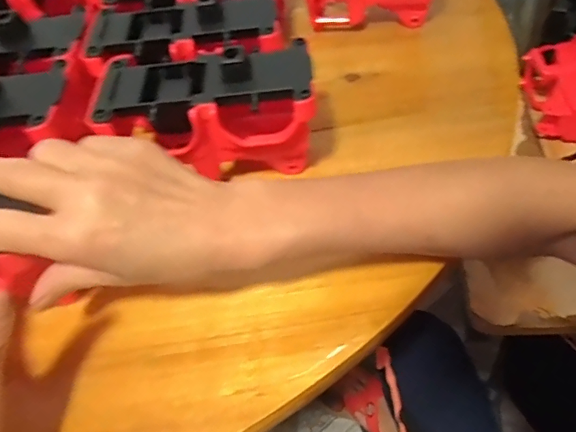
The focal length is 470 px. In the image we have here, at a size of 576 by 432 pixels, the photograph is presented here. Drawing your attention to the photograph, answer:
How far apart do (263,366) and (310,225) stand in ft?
0.322

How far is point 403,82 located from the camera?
447 mm

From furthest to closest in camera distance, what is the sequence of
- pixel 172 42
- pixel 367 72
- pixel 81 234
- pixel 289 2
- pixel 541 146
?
pixel 541 146, pixel 289 2, pixel 367 72, pixel 172 42, pixel 81 234

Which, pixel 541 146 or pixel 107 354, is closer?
pixel 107 354

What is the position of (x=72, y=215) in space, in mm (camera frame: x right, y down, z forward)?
(-103, -1, 236)

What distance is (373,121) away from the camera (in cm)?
41.5

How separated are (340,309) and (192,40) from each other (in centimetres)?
23.4

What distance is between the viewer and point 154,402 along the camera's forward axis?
285mm

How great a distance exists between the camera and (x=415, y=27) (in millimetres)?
507

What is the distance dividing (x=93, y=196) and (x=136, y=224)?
0.94 inches

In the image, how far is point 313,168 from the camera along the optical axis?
0.392 meters

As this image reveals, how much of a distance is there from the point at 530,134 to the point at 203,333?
53.9 cm

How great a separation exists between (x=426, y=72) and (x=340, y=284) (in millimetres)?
255

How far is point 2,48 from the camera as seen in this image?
39.0 centimetres

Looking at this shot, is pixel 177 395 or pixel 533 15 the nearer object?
pixel 177 395

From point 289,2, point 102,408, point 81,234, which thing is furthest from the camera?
point 289,2

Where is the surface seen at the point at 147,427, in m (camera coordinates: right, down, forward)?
(-0.079, 0.120, 0.277)

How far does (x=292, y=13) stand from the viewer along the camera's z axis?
0.548m

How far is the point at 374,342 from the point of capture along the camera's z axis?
0.963 feet

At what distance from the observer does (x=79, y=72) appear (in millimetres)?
369

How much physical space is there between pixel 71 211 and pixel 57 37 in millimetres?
246

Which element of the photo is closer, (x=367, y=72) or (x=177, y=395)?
(x=177, y=395)

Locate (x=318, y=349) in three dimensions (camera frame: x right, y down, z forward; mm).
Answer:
(19, 83, 293)
